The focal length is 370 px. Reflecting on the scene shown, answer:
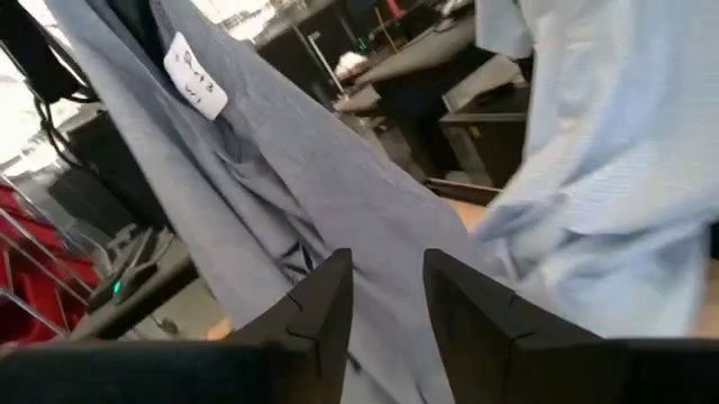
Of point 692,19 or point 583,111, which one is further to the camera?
point 583,111

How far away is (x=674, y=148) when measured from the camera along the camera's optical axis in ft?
0.926

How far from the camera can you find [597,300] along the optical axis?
1.016ft

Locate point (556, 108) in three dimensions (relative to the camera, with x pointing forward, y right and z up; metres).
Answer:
(0.398, 0.222, 0.103)

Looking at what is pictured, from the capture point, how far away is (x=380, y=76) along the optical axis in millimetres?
961

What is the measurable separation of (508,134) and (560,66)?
0.786 m

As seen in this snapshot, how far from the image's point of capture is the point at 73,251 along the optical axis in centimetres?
257.2

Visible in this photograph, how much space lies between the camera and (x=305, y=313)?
6.5cm

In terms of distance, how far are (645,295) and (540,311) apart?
1.002 ft

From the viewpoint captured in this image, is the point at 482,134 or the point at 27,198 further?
the point at 27,198

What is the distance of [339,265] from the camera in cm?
8.9

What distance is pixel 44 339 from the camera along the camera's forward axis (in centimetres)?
188.1

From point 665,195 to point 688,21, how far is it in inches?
5.38

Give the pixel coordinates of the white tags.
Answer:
(198,76)

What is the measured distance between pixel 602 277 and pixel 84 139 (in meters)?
0.617

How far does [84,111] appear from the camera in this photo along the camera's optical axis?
49.4 cm

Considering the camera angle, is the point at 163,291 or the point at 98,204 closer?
the point at 163,291

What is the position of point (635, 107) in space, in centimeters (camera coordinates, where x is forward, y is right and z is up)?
(31.2, 24.3, 8.3)
